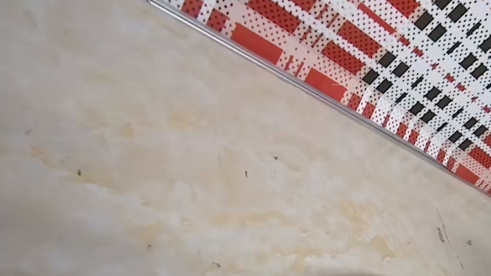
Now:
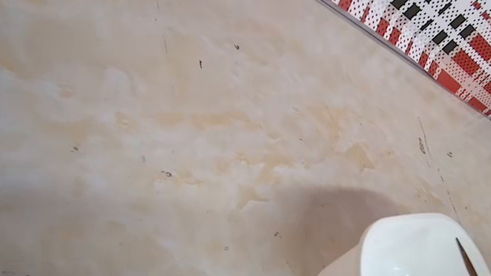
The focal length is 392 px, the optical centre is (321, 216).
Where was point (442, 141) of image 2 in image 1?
[462, 230]
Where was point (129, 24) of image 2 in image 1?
[192, 145]
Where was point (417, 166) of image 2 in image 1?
[437, 255]
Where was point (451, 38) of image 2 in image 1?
[465, 137]
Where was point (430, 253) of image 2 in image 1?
out of view
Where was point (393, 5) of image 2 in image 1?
[410, 112]
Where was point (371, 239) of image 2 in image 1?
out of view
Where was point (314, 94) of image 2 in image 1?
[340, 192]
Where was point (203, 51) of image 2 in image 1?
[248, 163]
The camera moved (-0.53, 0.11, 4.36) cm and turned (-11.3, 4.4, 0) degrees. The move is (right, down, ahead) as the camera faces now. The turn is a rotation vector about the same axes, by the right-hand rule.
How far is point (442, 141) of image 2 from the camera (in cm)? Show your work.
In image 1: (462, 230)
Lens distortion: small
Corrected for the turn = (462, 230) rotated by (11.3, -4.4, 0) degrees = (430, 153)
Shift in x = 430 - 442 = -12 px
Pixels from centre = 430 - 321 = 109 px
Depth = (focal length · move right - pixels from centre · move ahead) / shift = (392 · (-0.53) - 109 · 4.36) / (-12) = (-207.76 - 475.24) / (-12) = -683 / (-12) = 56.9 cm
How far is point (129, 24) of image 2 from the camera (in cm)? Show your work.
In image 1: (192, 145)
Lens distortion: small, but non-square pixels can throw off triangulation
Depth ≈ 26.1 cm
